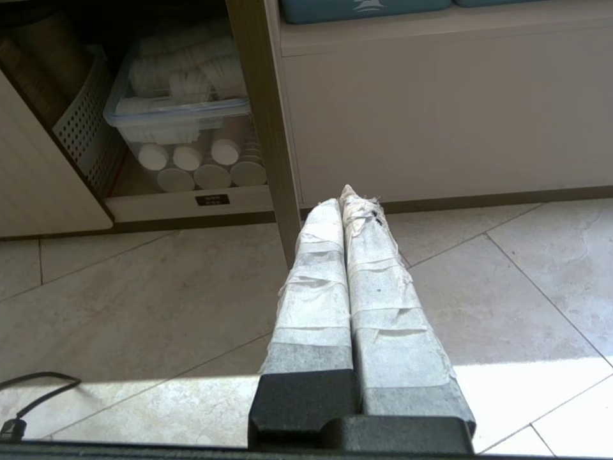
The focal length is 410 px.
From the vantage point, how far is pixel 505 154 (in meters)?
0.791

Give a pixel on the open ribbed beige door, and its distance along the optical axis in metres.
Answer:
(262, 128), 0.488 metres

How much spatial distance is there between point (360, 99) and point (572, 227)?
553 mm

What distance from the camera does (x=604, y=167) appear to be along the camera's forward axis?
2.701 feet

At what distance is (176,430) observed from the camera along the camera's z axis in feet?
2.232

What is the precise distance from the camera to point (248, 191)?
33.81 inches

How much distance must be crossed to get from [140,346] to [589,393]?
794 millimetres

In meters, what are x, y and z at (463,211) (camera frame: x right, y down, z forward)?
(0.354, -0.042, 0.921)

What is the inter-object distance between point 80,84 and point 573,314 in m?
1.104

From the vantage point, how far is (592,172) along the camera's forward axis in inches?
32.77

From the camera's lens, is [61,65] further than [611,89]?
Yes

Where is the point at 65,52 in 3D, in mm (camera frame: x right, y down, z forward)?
(-507, -374, 855)

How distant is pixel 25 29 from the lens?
78.5 cm

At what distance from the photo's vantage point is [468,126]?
0.733 metres

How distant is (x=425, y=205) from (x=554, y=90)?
0.327 m

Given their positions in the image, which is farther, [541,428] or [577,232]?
[577,232]

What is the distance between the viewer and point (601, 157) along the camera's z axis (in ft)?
2.628
